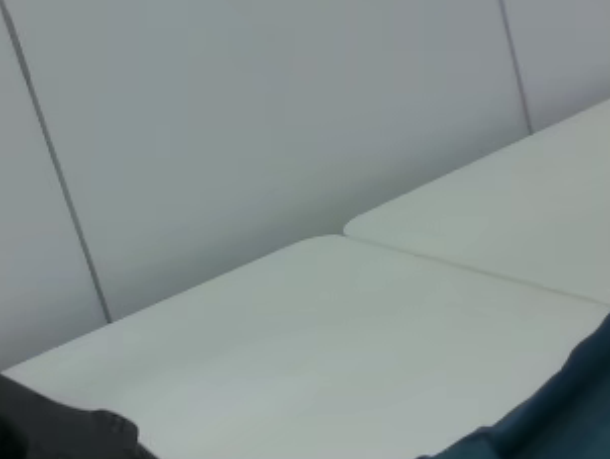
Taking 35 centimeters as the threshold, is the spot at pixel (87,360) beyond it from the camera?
Yes.

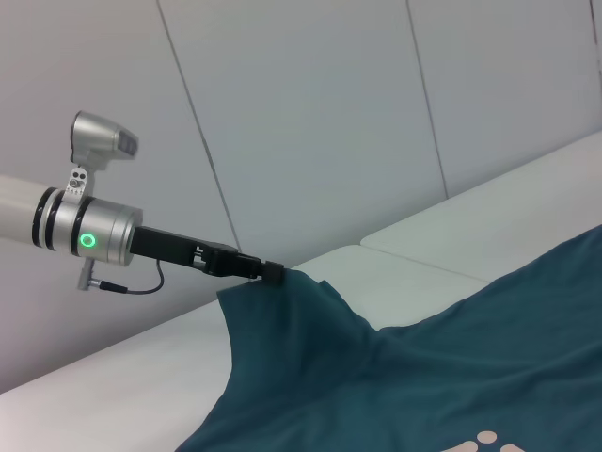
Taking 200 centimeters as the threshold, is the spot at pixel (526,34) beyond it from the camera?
No.

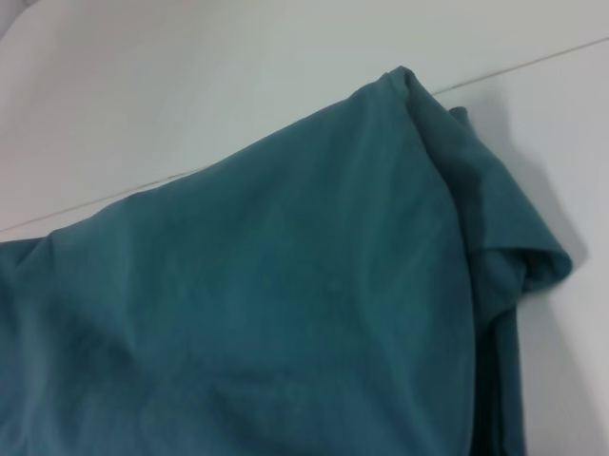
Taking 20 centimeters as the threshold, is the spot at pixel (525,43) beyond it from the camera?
Yes.

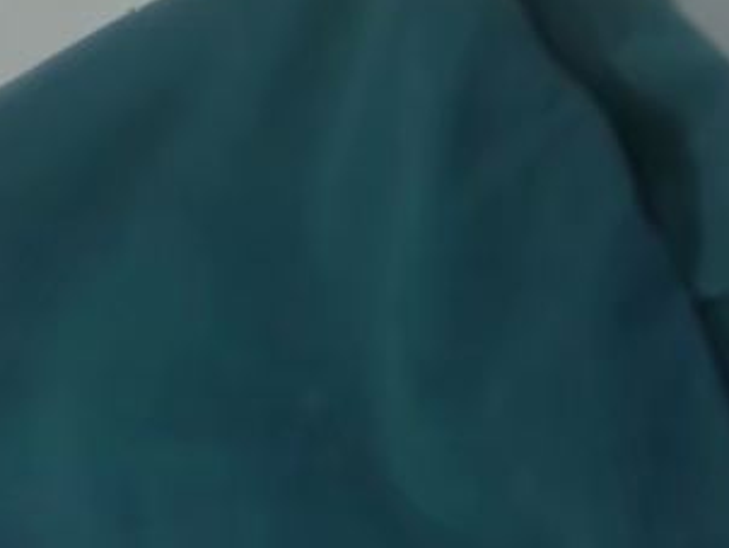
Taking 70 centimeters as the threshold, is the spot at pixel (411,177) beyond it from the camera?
No.

